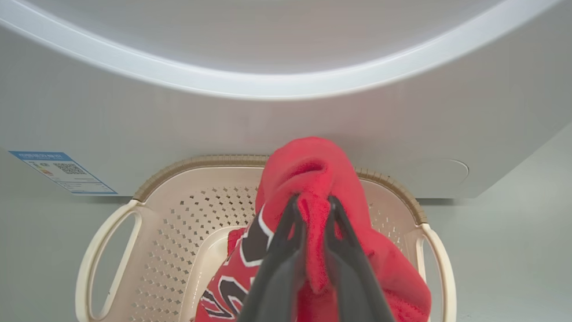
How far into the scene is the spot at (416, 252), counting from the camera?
21.7 cm.
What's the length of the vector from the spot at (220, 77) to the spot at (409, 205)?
18.8 cm.
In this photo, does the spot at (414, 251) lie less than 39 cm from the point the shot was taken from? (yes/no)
Yes.
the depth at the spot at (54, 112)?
25.7 cm.
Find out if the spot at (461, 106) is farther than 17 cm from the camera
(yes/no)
Yes.
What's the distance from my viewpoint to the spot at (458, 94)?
22.4 cm.
